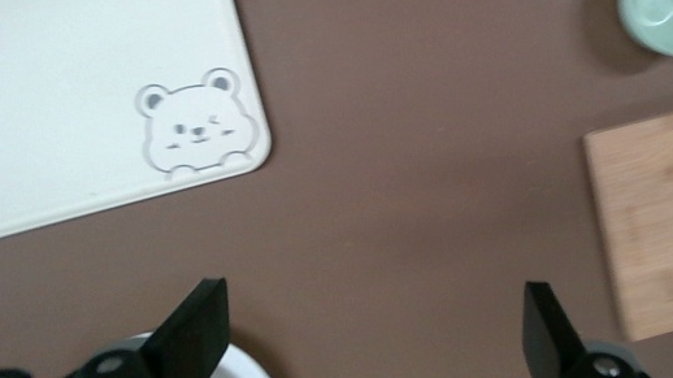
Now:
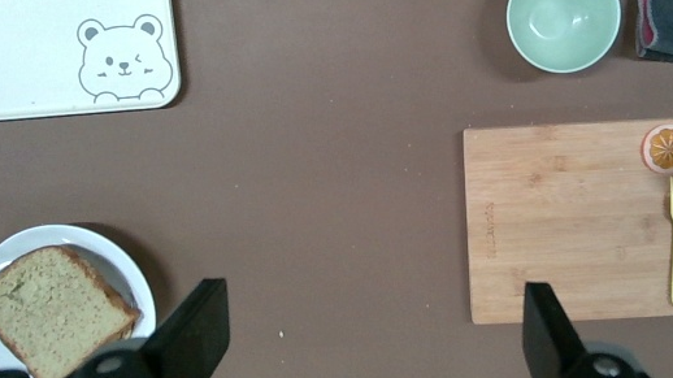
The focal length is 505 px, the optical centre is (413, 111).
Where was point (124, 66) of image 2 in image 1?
[198, 132]
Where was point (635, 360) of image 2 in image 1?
out of view
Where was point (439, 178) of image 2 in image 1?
[569, 191]
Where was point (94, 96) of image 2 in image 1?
[166, 173]
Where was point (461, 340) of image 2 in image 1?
hidden
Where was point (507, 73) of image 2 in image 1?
[619, 67]
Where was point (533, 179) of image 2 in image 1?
[668, 173]
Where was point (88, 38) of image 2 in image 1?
[151, 106]
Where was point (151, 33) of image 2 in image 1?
[225, 88]
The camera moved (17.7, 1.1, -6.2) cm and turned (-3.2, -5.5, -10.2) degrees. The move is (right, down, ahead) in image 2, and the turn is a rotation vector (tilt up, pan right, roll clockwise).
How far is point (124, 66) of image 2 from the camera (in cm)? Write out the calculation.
Same point in image 1: (198, 132)
Lens distortion: small
Corrected for the turn = (198, 132) rotated by (3.2, 5.5, 10.2) degrees = (255, 71)
Disparity in x = 255 − 124 = 131 px
Pixels from centre = 255 − 413 = -158 px
Depth = (focal length × move right − pixels from centre × move ahead) / disparity = (505 × 17.7 − (-158) × (-6.2)) / 131 = (8938.5 − 979.6) / 131 = 7958.9 / 131 = 60.8 cm
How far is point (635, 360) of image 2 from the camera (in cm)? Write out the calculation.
Same point in image 1: out of view, so can't triangulate
Estimated depth ≈ 61.5 cm
